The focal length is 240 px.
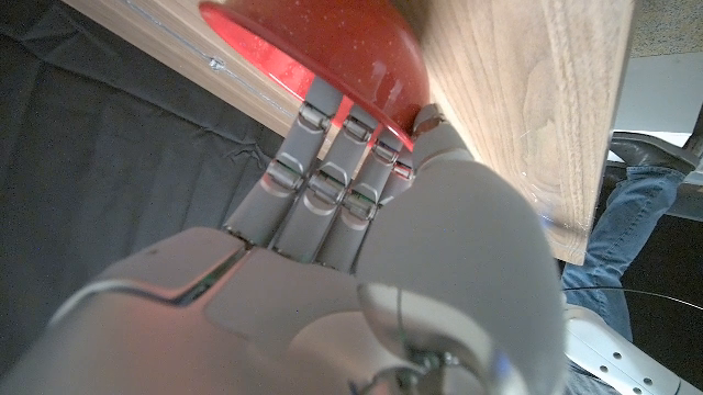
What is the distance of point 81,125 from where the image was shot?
502 millimetres

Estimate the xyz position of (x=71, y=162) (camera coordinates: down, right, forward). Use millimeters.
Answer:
(-83, -588, 506)

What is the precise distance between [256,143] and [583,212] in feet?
2.43

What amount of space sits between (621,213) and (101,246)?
1.75m

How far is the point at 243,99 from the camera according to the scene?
21.17 inches

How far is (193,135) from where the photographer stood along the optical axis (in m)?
0.62

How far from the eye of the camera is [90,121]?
0.51 m

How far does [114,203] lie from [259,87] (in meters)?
0.46

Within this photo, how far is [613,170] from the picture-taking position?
3.738ft

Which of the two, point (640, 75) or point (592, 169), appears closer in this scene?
point (592, 169)

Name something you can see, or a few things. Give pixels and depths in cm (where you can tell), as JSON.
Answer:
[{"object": "table", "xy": [516, 99], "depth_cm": 18.1}, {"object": "bowl", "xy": [319, 55]}]

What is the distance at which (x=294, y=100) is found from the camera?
0.40 metres

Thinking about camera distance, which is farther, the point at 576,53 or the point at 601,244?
the point at 601,244

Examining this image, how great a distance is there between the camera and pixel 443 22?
0.483ft

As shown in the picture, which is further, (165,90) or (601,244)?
(601,244)

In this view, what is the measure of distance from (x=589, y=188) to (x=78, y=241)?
91.0cm

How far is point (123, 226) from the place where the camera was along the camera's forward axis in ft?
1.91

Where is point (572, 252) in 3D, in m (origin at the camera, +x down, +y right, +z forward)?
(0.100, 0.500, 0.562)
